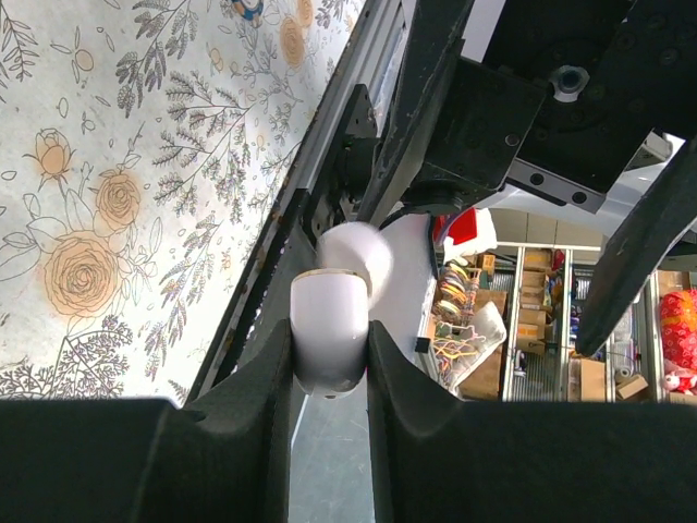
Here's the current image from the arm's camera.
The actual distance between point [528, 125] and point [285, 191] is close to 9 inches.
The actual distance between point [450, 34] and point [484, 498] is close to 6 inches.
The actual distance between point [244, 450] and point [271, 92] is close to 13 inches.
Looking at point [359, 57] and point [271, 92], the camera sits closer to point [271, 92].
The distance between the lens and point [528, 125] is 8 inches.
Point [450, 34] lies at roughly 7 inches from the camera.
